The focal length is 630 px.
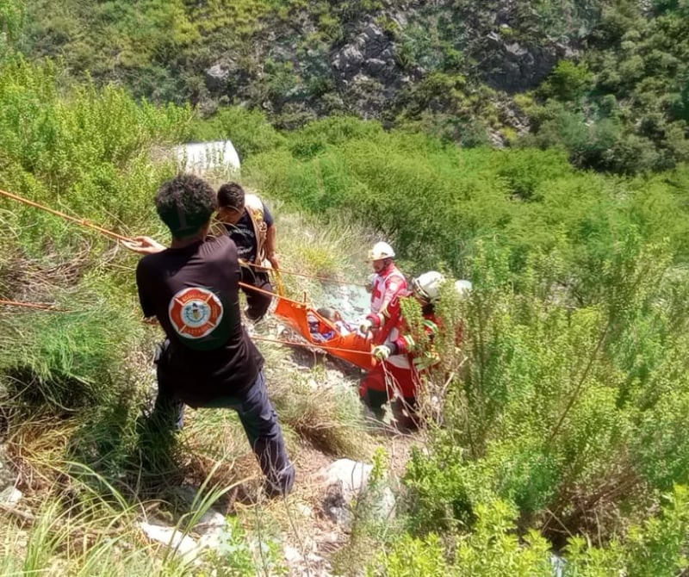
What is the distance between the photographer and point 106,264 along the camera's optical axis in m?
3.46

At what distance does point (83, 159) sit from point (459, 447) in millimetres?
3151

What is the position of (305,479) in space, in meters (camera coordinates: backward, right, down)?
(-3.01, -0.19, 0.92)

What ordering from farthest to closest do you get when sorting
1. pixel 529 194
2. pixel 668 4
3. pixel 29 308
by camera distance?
1. pixel 668 4
2. pixel 529 194
3. pixel 29 308

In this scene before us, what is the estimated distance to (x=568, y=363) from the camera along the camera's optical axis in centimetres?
223

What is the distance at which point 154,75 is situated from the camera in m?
26.3

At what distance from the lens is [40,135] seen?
13.3 ft

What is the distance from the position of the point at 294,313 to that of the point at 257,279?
642mm

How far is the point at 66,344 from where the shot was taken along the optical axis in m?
2.65

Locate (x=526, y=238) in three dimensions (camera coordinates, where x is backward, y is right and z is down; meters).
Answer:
(-6.59, 1.92, -0.52)

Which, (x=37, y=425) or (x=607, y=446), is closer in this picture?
(x=607, y=446)

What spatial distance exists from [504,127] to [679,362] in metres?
24.5

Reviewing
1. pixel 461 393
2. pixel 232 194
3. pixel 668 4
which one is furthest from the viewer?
pixel 668 4

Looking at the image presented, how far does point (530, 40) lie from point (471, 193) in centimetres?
2093

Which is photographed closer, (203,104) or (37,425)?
(37,425)

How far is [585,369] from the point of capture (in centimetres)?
220

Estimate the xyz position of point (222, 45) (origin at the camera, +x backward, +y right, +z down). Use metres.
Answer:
(-27.30, -5.31, -10.59)

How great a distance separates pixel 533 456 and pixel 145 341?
1995 mm

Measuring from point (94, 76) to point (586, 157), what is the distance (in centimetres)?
1944

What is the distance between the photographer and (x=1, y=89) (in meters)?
4.49

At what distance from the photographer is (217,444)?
2.91 meters

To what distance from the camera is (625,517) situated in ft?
6.63

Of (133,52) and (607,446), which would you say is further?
(133,52)
